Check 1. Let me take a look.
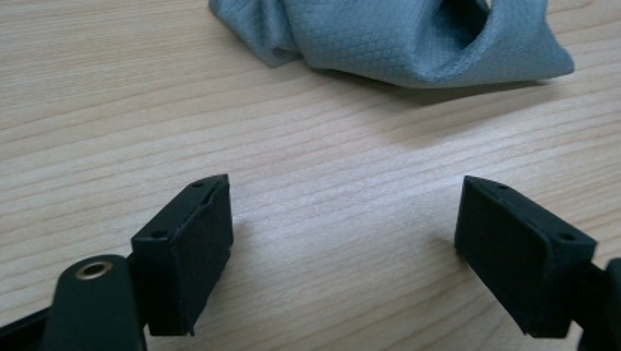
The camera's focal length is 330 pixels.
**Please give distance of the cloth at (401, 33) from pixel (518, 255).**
The 3D distance between the cloth at (401, 33) and pixel (518, 255) comes to 0.08 metres.

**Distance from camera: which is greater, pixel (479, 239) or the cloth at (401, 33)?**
Of pixel (479, 239) and the cloth at (401, 33), the one sitting further away is the cloth at (401, 33).

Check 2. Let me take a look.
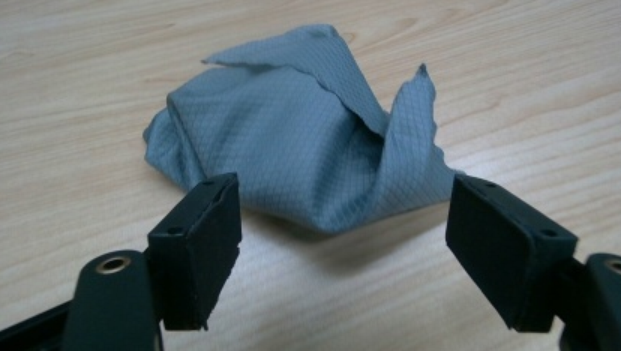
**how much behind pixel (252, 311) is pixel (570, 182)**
Pixel (570, 182) sits deeper in the scene than pixel (252, 311), by 0.03 metres.

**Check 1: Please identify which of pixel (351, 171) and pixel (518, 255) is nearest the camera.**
Between pixel (351, 171) and pixel (518, 255), the lens is nearest to pixel (518, 255).

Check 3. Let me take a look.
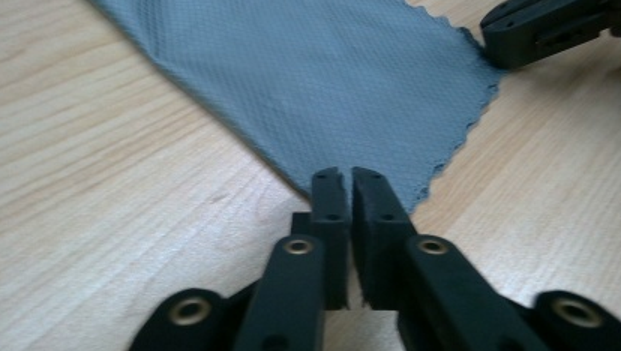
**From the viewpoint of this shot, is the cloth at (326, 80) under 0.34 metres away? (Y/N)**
Y

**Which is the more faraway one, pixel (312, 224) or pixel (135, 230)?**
Looking at pixel (312, 224) and pixel (135, 230), the one further back is pixel (135, 230).

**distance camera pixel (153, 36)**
The range from the camera to pixel (153, 36) is 0.15 metres.

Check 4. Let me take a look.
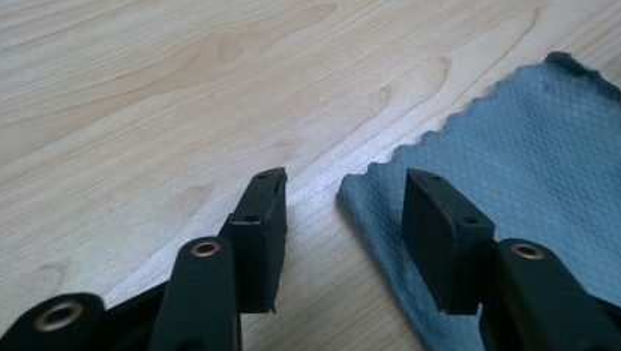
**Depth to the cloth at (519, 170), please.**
From where the picture was taken, the cloth at (519, 170) is about 0.10 metres away.

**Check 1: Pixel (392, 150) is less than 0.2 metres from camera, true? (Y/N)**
Y

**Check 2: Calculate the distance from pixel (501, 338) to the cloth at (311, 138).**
The cloth at (311, 138) lies at a distance from pixel (501, 338) of about 0.10 metres.

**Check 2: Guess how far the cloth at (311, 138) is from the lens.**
The depth at the cloth at (311, 138) is 0.13 metres.

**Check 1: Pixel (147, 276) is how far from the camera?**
Measured from the camera, pixel (147, 276) is 0.06 metres away.

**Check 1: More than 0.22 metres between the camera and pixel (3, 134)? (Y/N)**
N

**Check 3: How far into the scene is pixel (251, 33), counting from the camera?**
Pixel (251, 33) appears at a camera distance of 0.15 metres.

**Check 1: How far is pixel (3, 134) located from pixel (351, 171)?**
Measured in 3D, the distance from pixel (3, 134) to pixel (351, 171) is 0.13 metres.

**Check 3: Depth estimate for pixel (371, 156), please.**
The distance between the camera and pixel (371, 156) comes out to 0.11 metres.

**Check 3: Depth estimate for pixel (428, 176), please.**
The range from the camera to pixel (428, 176) is 0.12 metres.

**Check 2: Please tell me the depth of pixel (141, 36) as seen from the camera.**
The z-distance from the camera to pixel (141, 36) is 0.23 metres.

